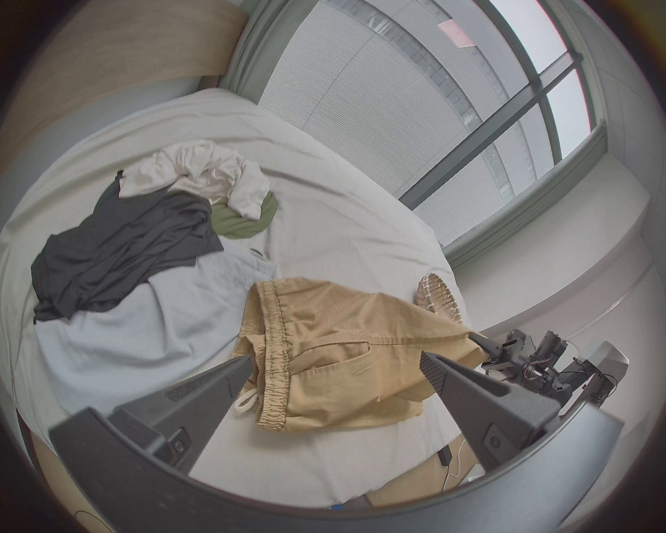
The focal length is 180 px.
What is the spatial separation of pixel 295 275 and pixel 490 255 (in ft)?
7.020

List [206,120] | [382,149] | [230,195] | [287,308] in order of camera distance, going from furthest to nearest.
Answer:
[382,149], [206,120], [230,195], [287,308]

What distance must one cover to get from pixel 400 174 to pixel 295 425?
5.104 ft

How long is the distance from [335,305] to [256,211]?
0.845ft

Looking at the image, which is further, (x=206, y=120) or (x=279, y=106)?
(x=279, y=106)

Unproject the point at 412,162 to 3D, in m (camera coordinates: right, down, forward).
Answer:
(0.619, -0.800, 1.194)

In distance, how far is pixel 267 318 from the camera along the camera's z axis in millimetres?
253

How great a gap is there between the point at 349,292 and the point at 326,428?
0.824 feet

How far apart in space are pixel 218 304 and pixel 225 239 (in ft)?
0.394

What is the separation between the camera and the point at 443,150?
3.600 feet

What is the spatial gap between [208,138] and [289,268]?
0.483 metres

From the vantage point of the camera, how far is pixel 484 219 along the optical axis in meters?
1.431

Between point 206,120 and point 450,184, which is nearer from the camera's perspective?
point 206,120

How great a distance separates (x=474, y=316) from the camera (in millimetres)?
1552

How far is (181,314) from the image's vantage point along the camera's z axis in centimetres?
18.2

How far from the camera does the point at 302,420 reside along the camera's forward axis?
16.8 centimetres

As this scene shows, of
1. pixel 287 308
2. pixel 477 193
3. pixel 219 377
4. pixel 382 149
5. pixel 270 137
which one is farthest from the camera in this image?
pixel 477 193

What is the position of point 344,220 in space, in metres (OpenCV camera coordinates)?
(0.041, -0.158, 0.600)

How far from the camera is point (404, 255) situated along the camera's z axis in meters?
0.758

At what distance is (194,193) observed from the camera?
0.900 feet

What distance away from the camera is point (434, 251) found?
114.1cm

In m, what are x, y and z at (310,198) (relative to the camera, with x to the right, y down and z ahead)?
(-0.069, -0.215, 0.545)
